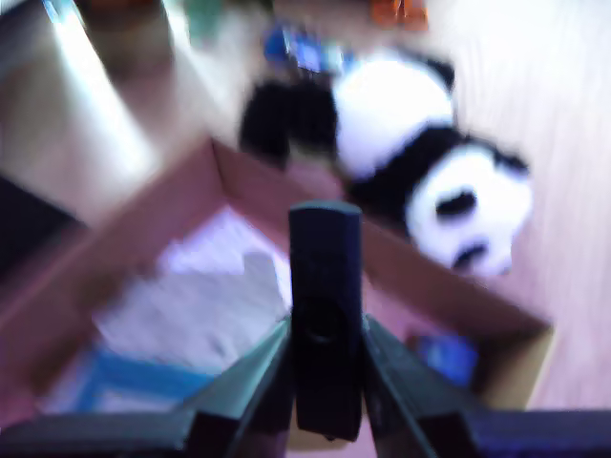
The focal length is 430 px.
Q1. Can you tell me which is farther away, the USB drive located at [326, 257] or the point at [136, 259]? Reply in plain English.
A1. Between the USB drive located at [326, 257] and the point at [136, 259], the one lying at greater depth is the point at [136, 259].

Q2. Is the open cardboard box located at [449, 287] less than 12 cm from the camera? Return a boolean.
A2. false

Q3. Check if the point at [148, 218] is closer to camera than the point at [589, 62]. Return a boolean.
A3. true

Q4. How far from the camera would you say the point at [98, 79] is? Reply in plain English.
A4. In this image, the depth of the point at [98, 79] is roughly 35.1 cm.

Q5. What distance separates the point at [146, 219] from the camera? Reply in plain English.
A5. The camera is separated from the point at [146, 219] by 22.7 cm.

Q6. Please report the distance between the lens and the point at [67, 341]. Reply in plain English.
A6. The z-distance from the camera to the point at [67, 341] is 22.4 cm.

